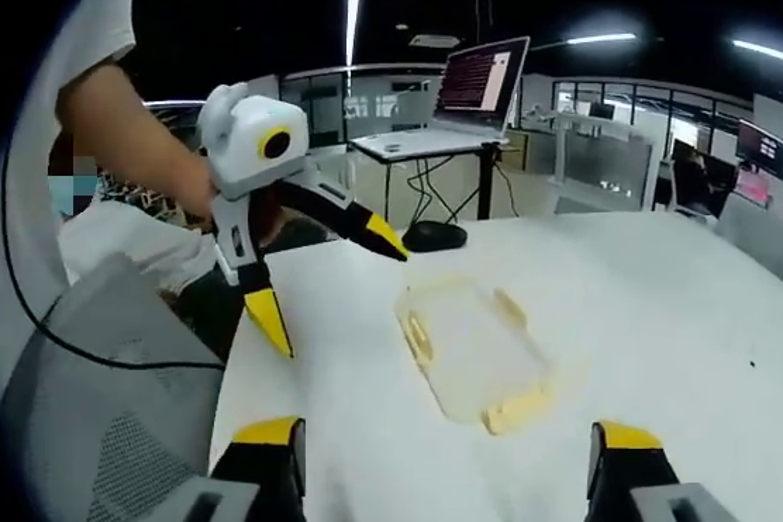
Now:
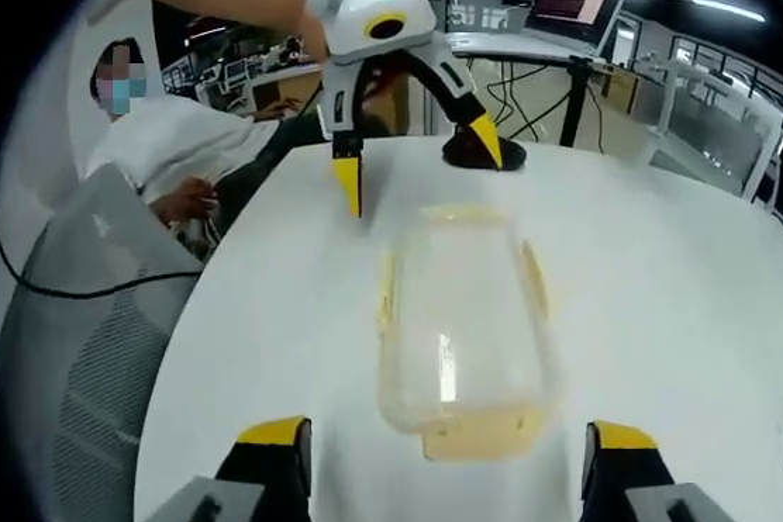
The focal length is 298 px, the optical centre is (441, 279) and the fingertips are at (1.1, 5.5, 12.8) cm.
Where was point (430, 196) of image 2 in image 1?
[407, 276]
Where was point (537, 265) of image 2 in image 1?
[512, 301]
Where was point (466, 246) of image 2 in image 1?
[452, 304]
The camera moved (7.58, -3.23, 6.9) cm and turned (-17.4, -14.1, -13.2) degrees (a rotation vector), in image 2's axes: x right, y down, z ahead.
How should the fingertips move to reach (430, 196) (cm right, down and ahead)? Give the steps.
Same point in image 1: (407, 276)
Lens distortion: small
With the camera's turn undone = (407, 276) rotated by (17.4, 14.1, 13.2) degrees = (493, 183)
Disparity in x = 493 - 430 = 63 px
Pixels from centre = 493 - 441 = 52 px
Depth = (focal length · move right - pixels from centre · move ahead) / disparity = (298 · 7.58 - 52 · 6.9) / 63 = (2258.84 - 358.8) / 63 = 1900.04 / 63 = 30.2 cm
Right of the camera ≈ -1.2 cm
Down from the camera ≈ -8.7 cm
Offset = (right, down, depth) - fingertips = (-1.2, -8.7, 30.2) - (1.1, 5.5, 12.8) = (-2.3, -14.2, 17.4) cm
Between the fingers? no
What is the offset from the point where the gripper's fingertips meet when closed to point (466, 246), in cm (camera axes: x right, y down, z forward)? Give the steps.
Same point in image 1: (452, 304)
Lens distortion: small
With the camera's turn undone = (452, 304) rotated by (17.4, 14.1, 13.2) degrees = (533, 223)
Disparity in x = 533 - 466 = 67 px
Pixels from centre = 533 - 441 = 92 px
Depth = (focal length · move right - pixels from centre · move ahead) / disparity = (298 · 7.58 - 92 · 6.9) / 67 = (2258.84 - 634.8) / 67 = 1624.04 / 67 = 24.2 cm
Right of the camera = (x - centre x) · depth / focal length = (466 - 441) · 24.2 / 298 = 2.0 cm
Down from the camera = (y - centre y) · depth / focal length = (246 - 279) · 24.2 / 298 = -2.7 cm
Offset = (right, down, depth) - fingertips = (2.0, -2.7, 24.2) - (1.1, 5.5, 12.8) = (0.9, -8.2, 11.4) cm
Between the fingers? no
